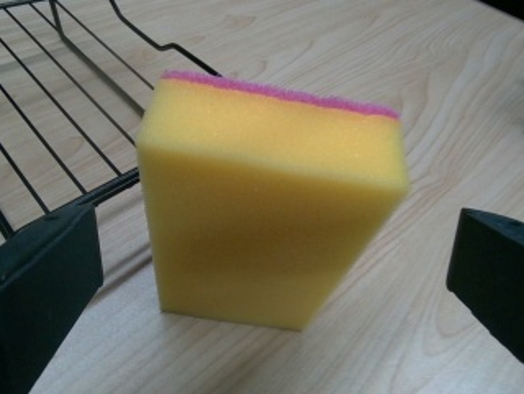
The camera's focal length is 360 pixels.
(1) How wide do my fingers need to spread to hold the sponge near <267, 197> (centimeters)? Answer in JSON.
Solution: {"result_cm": 6.5}
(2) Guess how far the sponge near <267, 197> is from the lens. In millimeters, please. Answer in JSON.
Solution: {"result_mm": 94}
